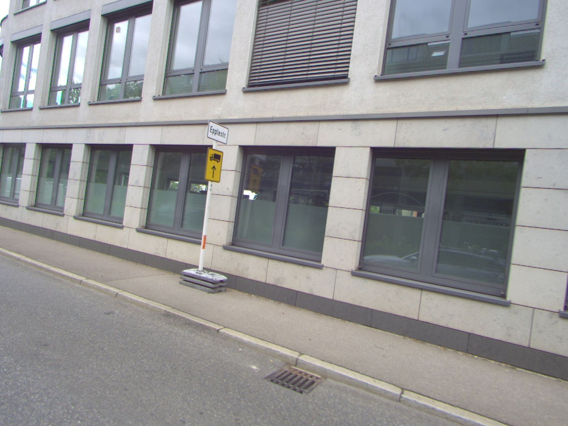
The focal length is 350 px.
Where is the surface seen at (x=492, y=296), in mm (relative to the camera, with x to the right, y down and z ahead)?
(2885, 1117, 4876)

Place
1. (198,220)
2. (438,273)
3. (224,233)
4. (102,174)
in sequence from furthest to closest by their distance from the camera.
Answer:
(102,174) → (198,220) → (224,233) → (438,273)

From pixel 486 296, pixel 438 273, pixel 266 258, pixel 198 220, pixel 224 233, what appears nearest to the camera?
pixel 486 296

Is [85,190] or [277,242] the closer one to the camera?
[277,242]

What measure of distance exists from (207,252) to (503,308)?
17.1ft

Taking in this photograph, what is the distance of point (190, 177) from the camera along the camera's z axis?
26.6 ft

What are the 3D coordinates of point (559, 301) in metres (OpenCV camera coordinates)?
(3.46, 1.07, 4.45)

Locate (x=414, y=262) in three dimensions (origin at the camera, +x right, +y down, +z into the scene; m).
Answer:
(2.04, 0.74, 5.52)

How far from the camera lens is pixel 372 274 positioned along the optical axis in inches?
222

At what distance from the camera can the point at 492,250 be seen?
16.6ft

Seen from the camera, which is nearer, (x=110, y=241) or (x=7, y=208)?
(x=110, y=241)

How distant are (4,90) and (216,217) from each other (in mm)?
10953

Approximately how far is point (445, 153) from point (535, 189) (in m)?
1.26

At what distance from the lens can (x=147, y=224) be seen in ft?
28.1

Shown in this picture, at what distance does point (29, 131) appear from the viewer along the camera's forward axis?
11.3 metres

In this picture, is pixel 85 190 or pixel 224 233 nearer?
pixel 224 233

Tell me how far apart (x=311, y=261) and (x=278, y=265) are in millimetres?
627

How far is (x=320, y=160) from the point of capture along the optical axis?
860 centimetres

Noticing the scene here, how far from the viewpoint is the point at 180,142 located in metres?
7.93

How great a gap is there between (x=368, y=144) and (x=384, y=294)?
233 centimetres

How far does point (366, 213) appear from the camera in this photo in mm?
5879

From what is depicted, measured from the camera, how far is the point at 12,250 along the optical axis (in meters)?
7.77

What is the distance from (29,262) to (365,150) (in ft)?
22.8
